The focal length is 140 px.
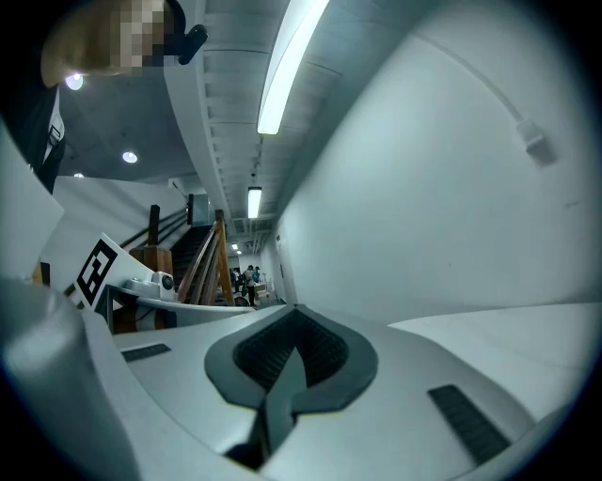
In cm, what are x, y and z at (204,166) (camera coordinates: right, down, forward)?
(-116.2, -89.5, 141.5)

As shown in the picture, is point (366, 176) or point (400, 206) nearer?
point (400, 206)

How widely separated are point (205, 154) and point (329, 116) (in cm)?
132.9

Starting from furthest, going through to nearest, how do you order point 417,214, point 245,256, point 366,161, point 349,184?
point 245,256 → point 349,184 → point 366,161 → point 417,214

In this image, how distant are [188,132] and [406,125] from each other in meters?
1.682

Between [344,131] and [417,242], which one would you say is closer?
[417,242]

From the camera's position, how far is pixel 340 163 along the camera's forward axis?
102.2cm

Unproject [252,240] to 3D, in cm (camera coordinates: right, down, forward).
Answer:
(-125.8, -1.4, 360.0)

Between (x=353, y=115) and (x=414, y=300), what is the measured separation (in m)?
1.256

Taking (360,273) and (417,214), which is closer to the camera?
(417,214)

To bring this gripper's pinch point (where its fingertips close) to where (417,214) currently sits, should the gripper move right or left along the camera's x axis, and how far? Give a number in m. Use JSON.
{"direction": "right", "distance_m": 0.574}

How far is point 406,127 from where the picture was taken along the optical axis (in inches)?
19.80

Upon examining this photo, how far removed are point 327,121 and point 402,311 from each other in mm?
1578

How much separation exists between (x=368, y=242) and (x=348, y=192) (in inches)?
15.75

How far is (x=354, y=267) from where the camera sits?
103.4cm

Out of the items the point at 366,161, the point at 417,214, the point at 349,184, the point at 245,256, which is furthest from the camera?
the point at 245,256

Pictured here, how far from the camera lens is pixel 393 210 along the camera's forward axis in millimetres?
692

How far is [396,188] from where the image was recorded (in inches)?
25.60

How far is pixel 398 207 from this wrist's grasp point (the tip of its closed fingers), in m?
0.799

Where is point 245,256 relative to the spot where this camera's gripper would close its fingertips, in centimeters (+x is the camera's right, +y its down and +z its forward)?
(-142.8, 35.2, 346.9)

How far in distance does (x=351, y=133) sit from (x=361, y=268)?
97.7 centimetres

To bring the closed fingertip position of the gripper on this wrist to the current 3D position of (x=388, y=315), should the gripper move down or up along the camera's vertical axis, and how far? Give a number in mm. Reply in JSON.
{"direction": "down", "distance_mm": 427}

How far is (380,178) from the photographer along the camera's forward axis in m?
0.730

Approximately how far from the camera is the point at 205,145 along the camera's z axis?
3.716ft

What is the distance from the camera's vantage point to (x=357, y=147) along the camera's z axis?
0.827 metres

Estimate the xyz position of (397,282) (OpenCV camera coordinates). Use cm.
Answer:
(55.7, 24.1, 71.2)

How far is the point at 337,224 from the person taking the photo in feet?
3.833
